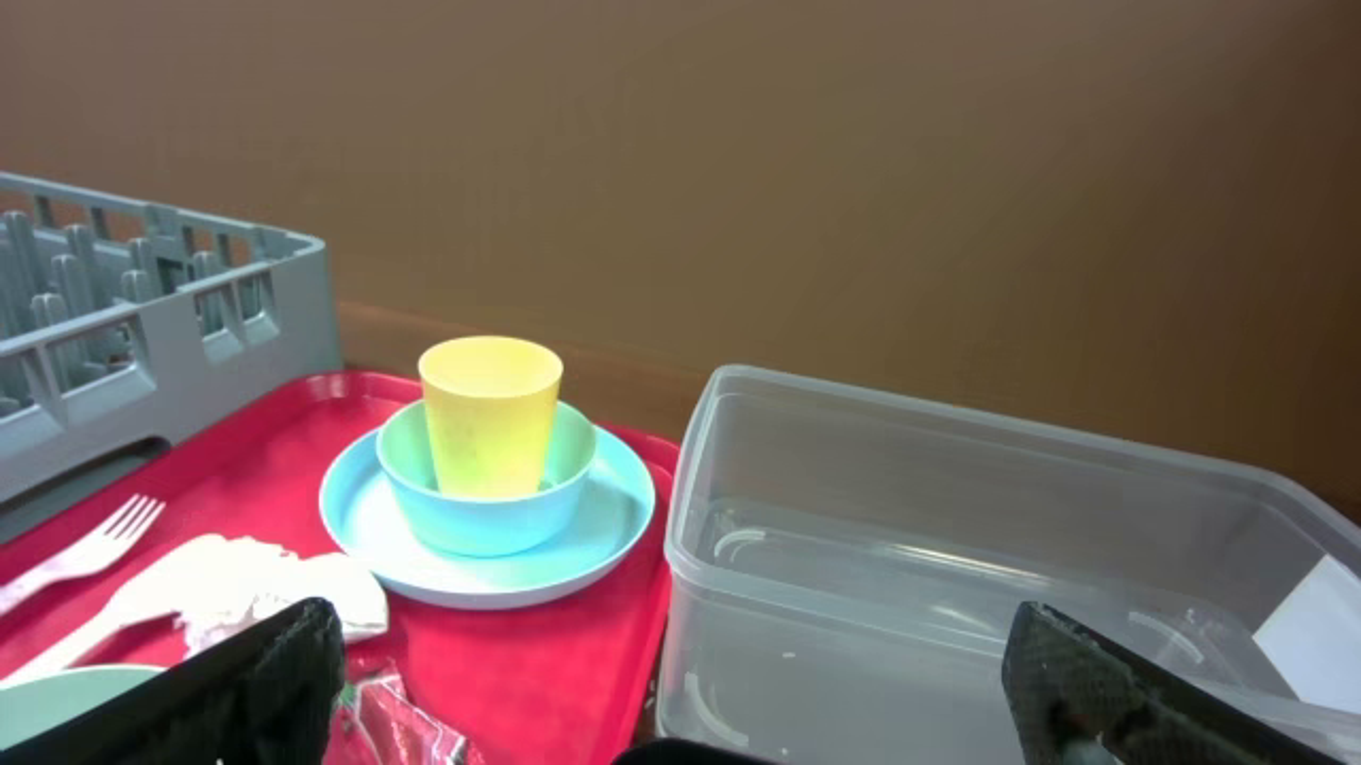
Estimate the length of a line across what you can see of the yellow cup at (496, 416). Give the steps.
Real size: about 6.3 cm
Opposite edges: (426, 416), (551, 416)
Size in the image = 551 - 426 = 125 px
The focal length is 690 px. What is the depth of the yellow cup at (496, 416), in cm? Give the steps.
Depth = focal length * real size / size in the image = 690 * 6.3 / 125 = 34.8 cm
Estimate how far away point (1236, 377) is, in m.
0.555
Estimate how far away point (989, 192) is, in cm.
53.2
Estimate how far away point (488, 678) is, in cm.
30.1
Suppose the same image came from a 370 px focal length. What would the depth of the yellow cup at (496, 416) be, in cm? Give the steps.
Depth = focal length * real size / size in the image = 370 * 6.3 / 125 = 18.6 cm
